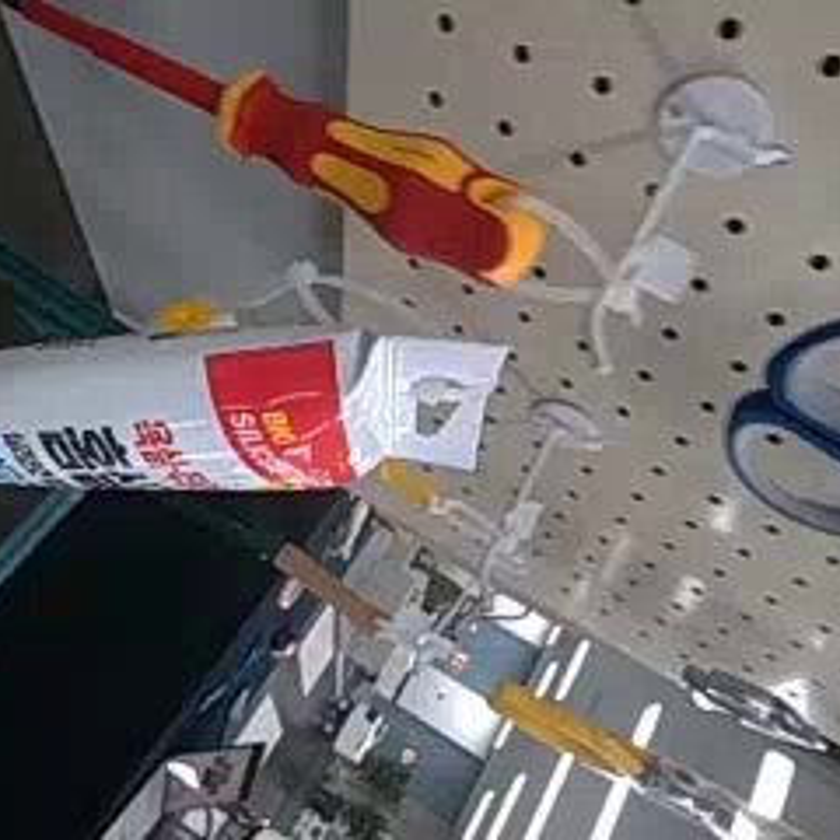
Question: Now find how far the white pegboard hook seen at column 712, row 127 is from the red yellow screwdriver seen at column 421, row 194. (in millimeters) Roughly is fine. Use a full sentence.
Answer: The actual distance between the red yellow screwdriver seen at column 421, row 194 and the white pegboard hook seen at column 712, row 127 is close to 100 millimeters.

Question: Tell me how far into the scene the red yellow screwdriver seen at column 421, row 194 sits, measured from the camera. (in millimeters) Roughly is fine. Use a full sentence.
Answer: The estimated depth of the red yellow screwdriver seen at column 421, row 194 from the camera is 200 millimeters.

